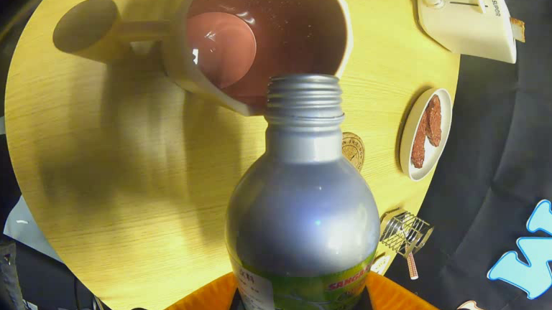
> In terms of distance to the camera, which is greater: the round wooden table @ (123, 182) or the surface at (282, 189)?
the round wooden table @ (123, 182)
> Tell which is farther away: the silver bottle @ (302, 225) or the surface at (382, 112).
the surface at (382, 112)
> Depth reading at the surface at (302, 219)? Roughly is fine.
71 millimeters
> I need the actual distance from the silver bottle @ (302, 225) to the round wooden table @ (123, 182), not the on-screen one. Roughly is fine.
177 millimeters
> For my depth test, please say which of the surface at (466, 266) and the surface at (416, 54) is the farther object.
the surface at (466, 266)
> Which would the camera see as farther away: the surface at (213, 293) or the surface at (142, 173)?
the surface at (142, 173)
